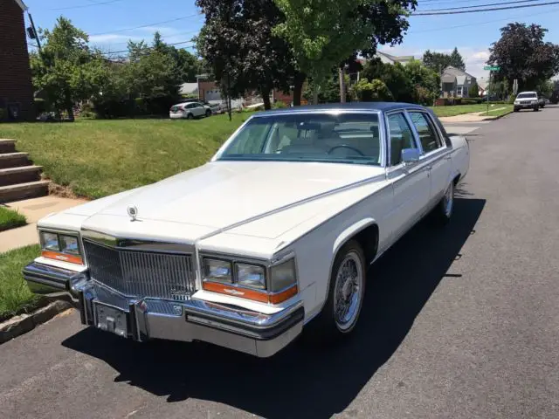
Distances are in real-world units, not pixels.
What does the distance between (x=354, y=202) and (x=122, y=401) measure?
6.47 feet

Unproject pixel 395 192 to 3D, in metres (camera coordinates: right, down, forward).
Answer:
(0.99, -0.14, 4.19)

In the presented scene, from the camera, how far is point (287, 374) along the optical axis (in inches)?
128

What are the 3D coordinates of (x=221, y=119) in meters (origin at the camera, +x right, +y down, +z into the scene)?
(-2.33, -3.62, 19.72)

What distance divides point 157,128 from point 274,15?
5.49 metres

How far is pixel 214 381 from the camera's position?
318cm

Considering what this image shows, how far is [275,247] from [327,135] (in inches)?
83.6

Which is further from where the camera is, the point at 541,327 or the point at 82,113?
the point at 82,113

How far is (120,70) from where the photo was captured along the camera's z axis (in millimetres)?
46531

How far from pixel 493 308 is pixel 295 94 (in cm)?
1483

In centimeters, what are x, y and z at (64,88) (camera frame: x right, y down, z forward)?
(-1405, -789, 3212)

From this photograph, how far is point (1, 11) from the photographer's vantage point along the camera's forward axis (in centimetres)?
1717

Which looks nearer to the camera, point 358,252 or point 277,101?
point 358,252

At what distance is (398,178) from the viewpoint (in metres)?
4.30

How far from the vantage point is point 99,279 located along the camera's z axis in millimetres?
3275

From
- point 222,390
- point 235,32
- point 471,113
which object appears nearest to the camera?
point 222,390

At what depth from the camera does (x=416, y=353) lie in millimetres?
3420

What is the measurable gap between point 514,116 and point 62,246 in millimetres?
37280

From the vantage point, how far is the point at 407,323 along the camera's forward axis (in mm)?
3883

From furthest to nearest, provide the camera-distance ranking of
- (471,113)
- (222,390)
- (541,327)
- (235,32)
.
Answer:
(471,113) → (235,32) → (541,327) → (222,390)

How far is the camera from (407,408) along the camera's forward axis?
2.83m

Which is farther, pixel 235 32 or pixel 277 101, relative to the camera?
pixel 277 101

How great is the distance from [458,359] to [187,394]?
181 cm
